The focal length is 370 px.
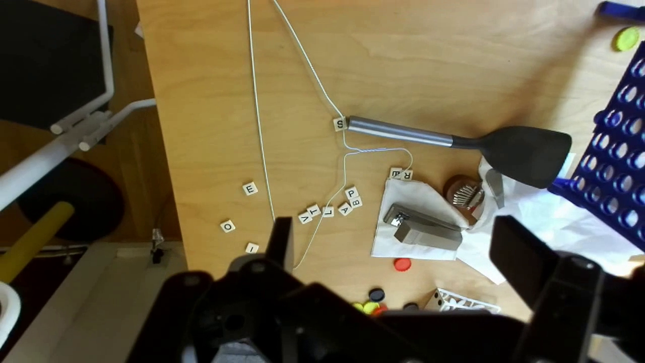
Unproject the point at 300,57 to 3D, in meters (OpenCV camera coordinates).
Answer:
(-0.034, -0.173, 0.503)

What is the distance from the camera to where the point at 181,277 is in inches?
4.19

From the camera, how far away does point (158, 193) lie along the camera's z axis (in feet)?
4.617

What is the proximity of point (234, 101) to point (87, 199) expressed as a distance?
1.137 m

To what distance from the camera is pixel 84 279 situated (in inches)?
52.89

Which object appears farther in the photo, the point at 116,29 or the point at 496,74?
the point at 116,29

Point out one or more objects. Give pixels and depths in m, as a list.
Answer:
- stapler (428, 229): 0.604 m
- black spatula (529, 152): 0.567 m

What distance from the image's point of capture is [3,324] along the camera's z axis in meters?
0.366

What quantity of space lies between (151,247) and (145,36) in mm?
1174

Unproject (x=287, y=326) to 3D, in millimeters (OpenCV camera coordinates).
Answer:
(-10, 36, 94)

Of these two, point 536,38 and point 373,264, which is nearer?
point 536,38

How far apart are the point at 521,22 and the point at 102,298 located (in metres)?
1.435

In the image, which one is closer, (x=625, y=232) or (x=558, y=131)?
(x=625, y=232)

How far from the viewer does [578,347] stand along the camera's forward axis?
7.4 centimetres

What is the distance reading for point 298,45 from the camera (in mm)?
496

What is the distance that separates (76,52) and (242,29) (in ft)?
3.236

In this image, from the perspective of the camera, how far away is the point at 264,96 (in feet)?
1.716

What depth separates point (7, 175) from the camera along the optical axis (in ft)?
1.914
